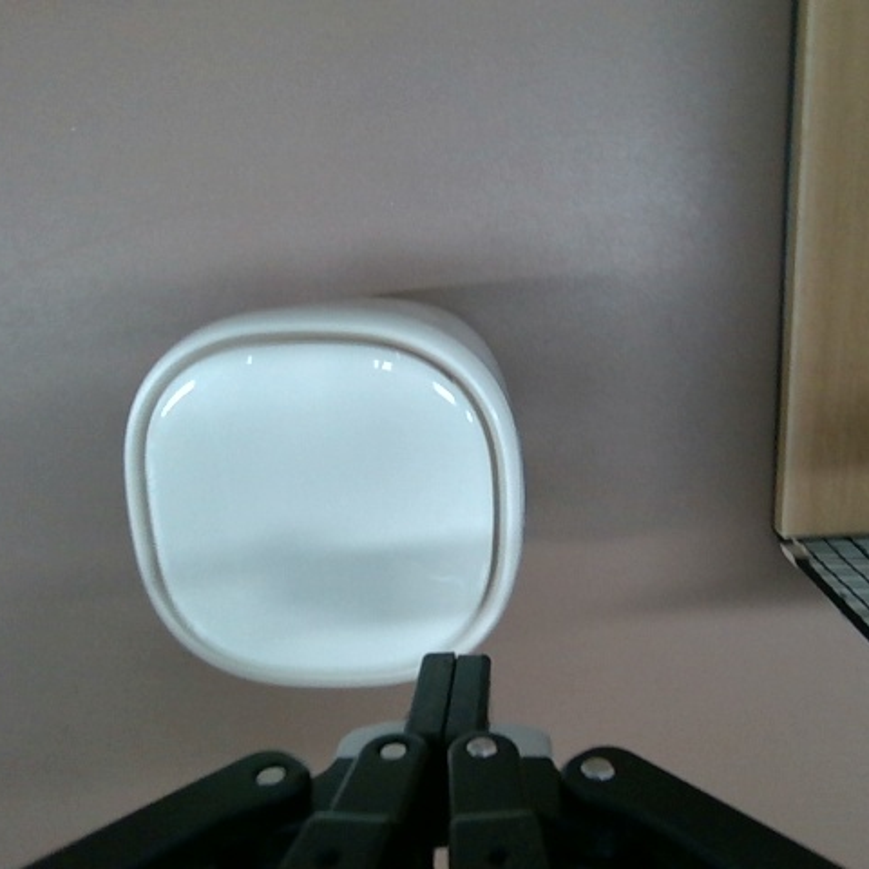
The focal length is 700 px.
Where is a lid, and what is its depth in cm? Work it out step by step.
Pixel: (323, 462)
Opposite edges: (131, 516), (520, 479)
Apparent span = sqrt((520 - 131)**2 + (516 - 479)**2) = 391 px
True span ~ 12.9 cm
Distance = focal length * true span / apparent span = 700 * 12.9 / 391 = 23.1 cm
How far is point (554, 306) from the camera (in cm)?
35.0
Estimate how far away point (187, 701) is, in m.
0.41
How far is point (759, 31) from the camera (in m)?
0.32
